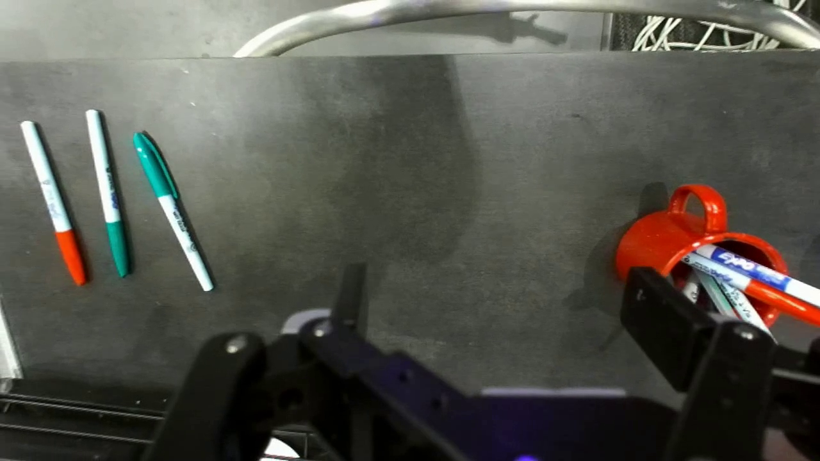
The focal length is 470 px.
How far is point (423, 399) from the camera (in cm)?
8.4
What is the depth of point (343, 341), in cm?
10.9
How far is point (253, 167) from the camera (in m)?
0.380
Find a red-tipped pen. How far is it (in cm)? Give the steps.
Pixel: (54, 201)
Edge pixels: (28, 121), (81, 286)
Size in pixels = √((81 − 28)² + (286 − 121)²) = 173 px
True size ≈ 14.1 cm
Depth = focal length × true size ÷ size in pixels = 470 × 14.1 ÷ 173 = 38.3 cm
